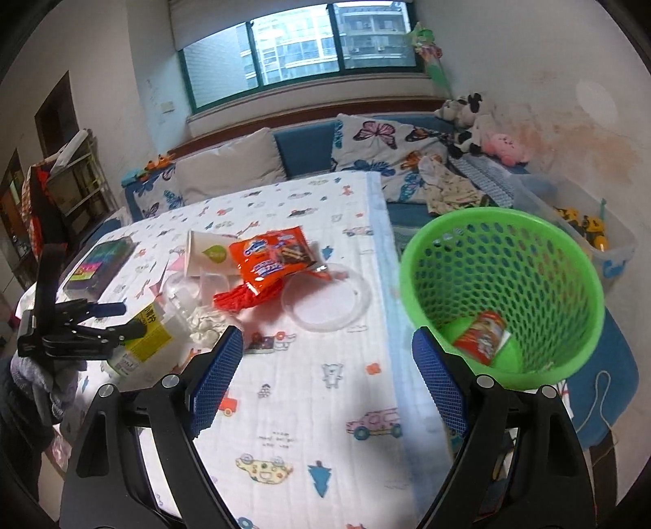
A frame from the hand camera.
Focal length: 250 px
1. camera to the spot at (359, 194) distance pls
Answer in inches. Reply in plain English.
The depth of the spot at (359, 194) is 19.7in.
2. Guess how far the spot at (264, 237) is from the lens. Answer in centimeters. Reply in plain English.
The range from the camera to the spot at (264, 237) is 30.4cm.
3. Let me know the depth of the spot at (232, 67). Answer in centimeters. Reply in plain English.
The range from the camera to the spot at (232, 67) is 155.5cm.
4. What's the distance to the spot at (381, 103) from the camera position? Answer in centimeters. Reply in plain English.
The distance between the lens and the spot at (381, 103) is 132.0cm.
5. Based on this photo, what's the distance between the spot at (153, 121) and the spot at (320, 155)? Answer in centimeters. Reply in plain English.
A string stretched from the spot at (153, 121) to the spot at (320, 155) would measure 127.5cm.
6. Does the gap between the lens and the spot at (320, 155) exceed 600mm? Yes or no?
Yes.
